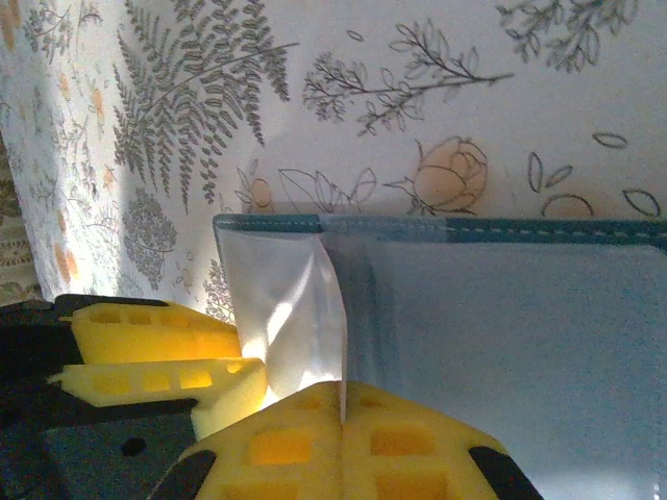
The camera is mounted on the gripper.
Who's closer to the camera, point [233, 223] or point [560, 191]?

point [560, 191]

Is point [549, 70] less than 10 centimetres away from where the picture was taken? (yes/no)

yes

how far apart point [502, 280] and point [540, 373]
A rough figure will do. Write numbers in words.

two centimetres

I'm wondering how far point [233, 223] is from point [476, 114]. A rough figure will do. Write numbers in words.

ten centimetres

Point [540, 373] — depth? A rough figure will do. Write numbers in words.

eight centimetres

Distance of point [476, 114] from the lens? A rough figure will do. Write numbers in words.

nine centimetres

